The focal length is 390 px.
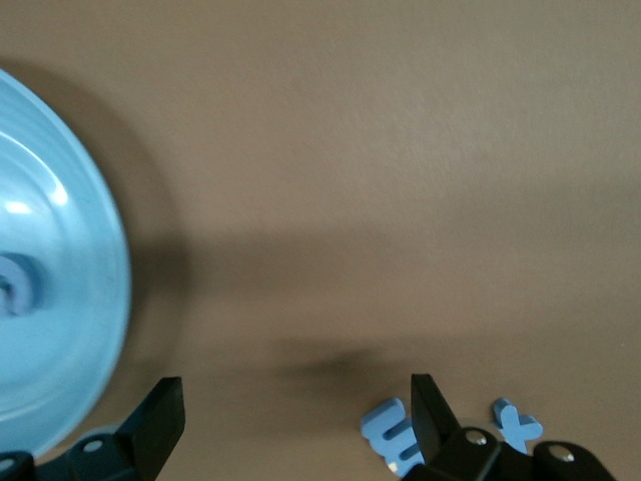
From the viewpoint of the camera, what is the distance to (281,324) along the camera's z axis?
0.193 m

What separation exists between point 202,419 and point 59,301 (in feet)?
0.302

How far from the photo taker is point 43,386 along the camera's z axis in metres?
0.187

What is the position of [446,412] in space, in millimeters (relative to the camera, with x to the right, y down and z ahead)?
(38, 52, 118)

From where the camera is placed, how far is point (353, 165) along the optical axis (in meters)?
0.183

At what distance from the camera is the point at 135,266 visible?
19.1 cm

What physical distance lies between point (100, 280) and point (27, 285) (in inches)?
1.31

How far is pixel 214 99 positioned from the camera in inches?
7.10

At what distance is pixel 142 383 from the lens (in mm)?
198

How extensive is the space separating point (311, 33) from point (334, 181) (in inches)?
2.68

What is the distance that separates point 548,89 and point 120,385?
254 millimetres

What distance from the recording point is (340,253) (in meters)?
0.188

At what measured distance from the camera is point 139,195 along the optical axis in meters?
0.187

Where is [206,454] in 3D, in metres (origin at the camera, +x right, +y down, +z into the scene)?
(-0.061, 0.111, 0.202)

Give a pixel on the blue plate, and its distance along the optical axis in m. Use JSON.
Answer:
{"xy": [70, 332], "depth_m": 0.187}
